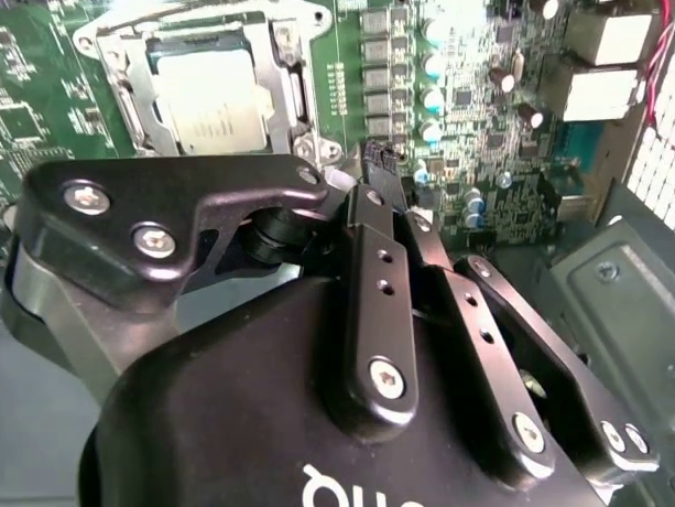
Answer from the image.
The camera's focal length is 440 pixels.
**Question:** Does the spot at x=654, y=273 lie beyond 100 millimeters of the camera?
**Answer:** yes

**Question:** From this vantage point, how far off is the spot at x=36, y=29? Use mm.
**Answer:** The depth is 171 millimeters.

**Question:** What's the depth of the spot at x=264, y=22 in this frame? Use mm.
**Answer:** It's about 163 millimeters away.

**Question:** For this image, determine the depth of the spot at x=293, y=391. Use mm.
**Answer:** 67 millimeters from the camera.

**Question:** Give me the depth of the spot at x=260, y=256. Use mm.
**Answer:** Maybe 114 millimeters.

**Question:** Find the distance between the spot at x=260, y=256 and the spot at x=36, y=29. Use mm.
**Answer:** Just about 145 millimeters.

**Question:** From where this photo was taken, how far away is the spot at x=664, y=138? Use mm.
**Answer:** Depth: 148 millimeters.

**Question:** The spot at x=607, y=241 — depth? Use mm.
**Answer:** Around 168 millimeters.

